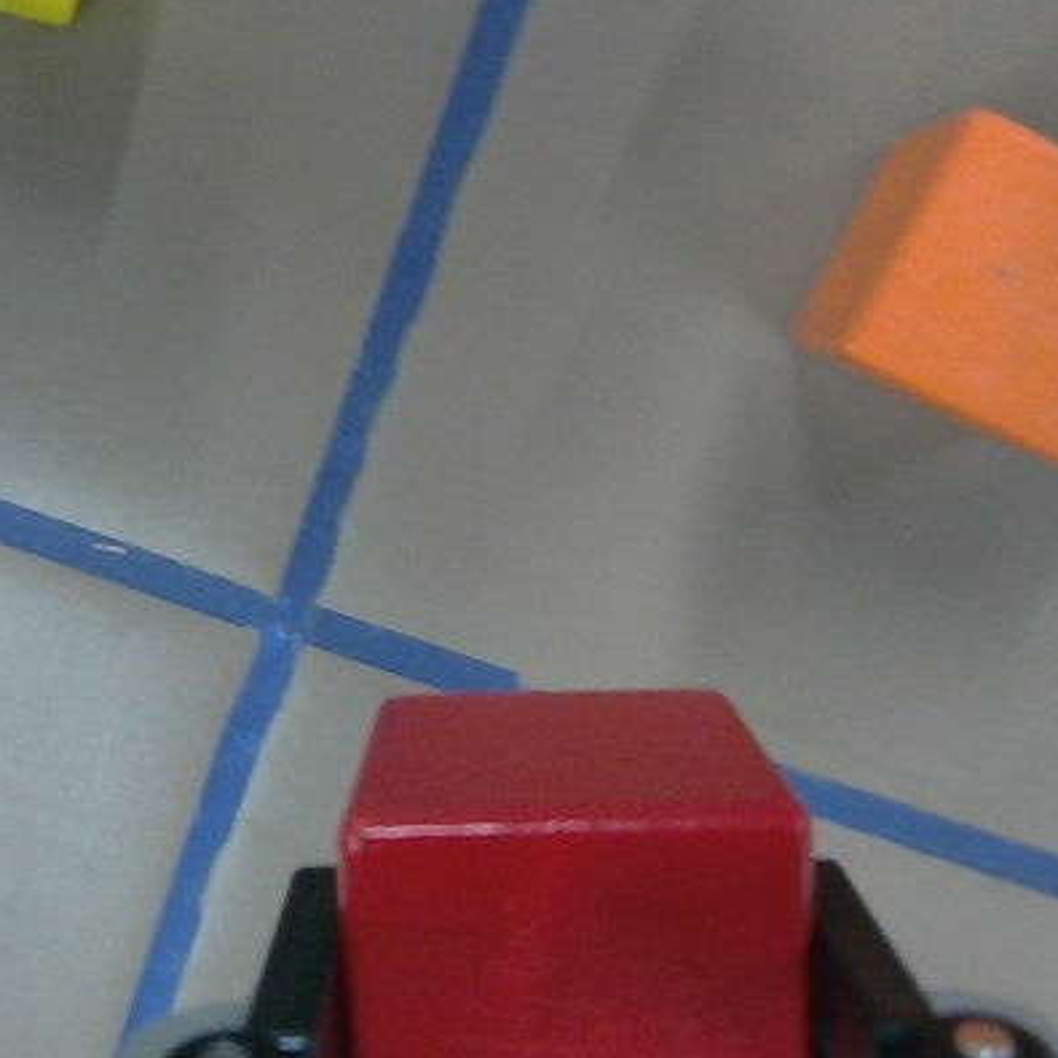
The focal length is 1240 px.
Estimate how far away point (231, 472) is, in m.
0.28
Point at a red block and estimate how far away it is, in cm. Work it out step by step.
Location: (577, 869)
Endpoints: (344, 908), (810, 908)
Size in pixels = 810 − 344 = 466 px
Real size ≈ 5.0 cm
Distance = focal length × real size / size in pixels = 1240 × 5.0 / 466 = 13.3 cm
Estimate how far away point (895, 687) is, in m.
0.28
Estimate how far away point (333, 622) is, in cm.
28.5
